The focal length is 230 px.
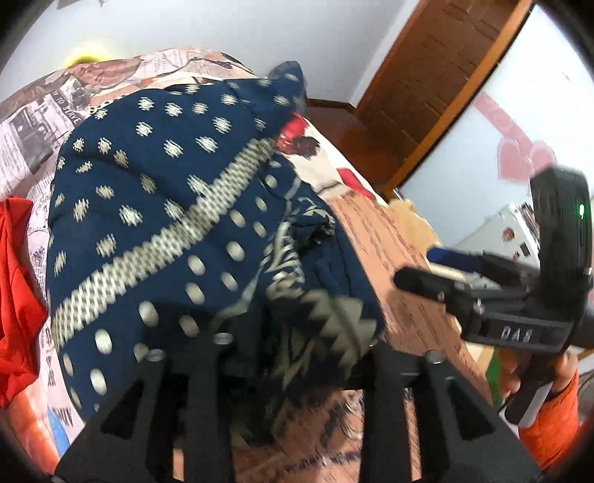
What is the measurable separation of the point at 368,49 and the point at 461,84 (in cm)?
80.4

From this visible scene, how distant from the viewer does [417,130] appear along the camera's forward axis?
4.703 feet

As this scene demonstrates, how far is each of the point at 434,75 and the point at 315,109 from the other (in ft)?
3.31

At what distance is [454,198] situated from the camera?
0.88m

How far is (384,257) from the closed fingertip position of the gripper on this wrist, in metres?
0.19

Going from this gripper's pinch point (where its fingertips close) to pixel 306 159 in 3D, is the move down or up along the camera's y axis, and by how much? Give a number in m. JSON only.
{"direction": "up", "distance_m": 0.184}

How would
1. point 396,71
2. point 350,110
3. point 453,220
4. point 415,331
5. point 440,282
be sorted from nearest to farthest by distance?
point 440,282 → point 415,331 → point 453,220 → point 396,71 → point 350,110

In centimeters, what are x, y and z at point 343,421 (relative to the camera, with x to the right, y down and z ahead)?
(3.9, 15.4, 14.5)

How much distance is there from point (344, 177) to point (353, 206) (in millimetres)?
106

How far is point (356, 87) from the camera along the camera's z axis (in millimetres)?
1696

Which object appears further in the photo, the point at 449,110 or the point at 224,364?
the point at 449,110

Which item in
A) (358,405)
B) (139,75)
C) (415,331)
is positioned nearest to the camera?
(358,405)

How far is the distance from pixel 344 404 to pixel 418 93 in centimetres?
191.4

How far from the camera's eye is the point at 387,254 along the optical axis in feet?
0.95

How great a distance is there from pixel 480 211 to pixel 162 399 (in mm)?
1127

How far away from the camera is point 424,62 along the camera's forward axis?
1.13 metres

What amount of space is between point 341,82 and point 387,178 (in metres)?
0.95

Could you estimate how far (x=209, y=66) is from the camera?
1.252 feet

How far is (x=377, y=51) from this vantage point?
4.448 ft

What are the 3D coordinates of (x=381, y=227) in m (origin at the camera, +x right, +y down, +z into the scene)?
(0.122, -0.019, 0.318)

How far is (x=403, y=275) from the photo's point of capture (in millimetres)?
153

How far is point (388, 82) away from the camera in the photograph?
4.771 ft

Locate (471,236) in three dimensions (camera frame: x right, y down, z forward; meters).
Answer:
(0.718, -0.014, 0.744)

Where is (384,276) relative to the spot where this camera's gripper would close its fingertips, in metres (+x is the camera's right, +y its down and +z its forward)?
(0.107, 0.010, 0.136)

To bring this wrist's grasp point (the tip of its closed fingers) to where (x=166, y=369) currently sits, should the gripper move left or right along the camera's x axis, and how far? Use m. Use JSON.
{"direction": "left", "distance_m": 0.044}

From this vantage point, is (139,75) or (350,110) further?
(350,110)

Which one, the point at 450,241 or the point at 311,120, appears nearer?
the point at 450,241
